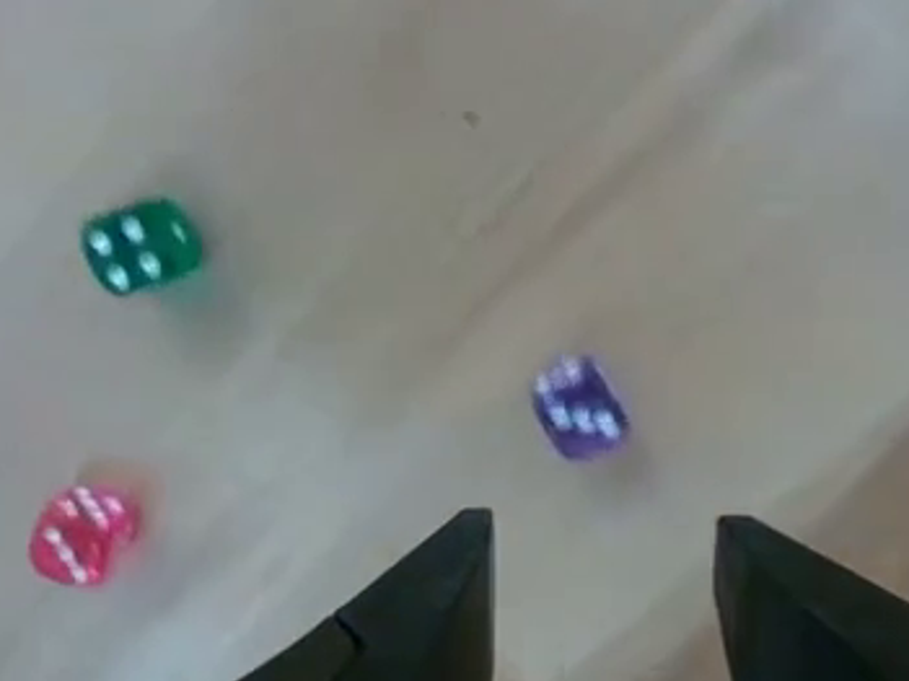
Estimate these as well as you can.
<question>Sweeping upward from the bottom border of the picture, would the red die at 89,524 be reached after the green die at 141,242?</question>
<answer>no</answer>
<question>Is there more horizontal room between the red die at 89,524 and the right edge of the photo than between it and the left edge?</question>
<answer>yes</answer>
